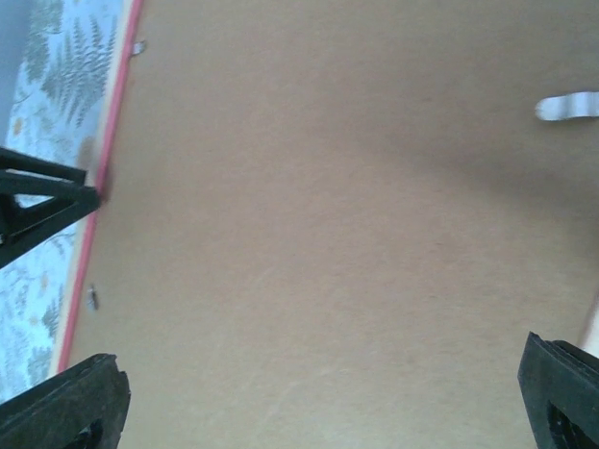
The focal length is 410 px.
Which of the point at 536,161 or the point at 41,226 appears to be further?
the point at 41,226

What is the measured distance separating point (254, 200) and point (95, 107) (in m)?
0.209

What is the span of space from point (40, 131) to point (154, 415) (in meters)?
0.310

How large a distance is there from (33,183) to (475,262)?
0.265 meters

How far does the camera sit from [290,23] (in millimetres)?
221

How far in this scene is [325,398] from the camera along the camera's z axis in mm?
193

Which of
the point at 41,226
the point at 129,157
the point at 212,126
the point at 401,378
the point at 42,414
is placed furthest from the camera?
the point at 129,157

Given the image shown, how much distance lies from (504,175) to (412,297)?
60 millimetres

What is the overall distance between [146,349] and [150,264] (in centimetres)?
5.8

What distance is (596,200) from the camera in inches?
5.20

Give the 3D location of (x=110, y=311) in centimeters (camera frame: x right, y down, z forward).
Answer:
(-14.5, 6.6, 31.9)

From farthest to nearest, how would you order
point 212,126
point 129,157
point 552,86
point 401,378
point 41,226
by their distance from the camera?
point 129,157
point 41,226
point 212,126
point 401,378
point 552,86

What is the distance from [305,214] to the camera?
0.680 ft

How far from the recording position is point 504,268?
0.148 m

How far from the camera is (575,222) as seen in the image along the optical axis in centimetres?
13.5

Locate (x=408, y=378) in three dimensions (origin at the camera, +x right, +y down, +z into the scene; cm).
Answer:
(4.5, 6.4, 16.9)

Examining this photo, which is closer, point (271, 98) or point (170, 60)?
point (271, 98)

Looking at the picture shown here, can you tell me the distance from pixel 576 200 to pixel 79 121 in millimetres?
379

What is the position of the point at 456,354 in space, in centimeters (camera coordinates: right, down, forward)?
(6.1, 5.1, 15.7)

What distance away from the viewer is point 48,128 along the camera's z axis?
0.408 metres

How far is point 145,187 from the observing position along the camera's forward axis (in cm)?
29.7

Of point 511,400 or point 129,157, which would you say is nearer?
point 511,400

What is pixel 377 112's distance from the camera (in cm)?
18.5
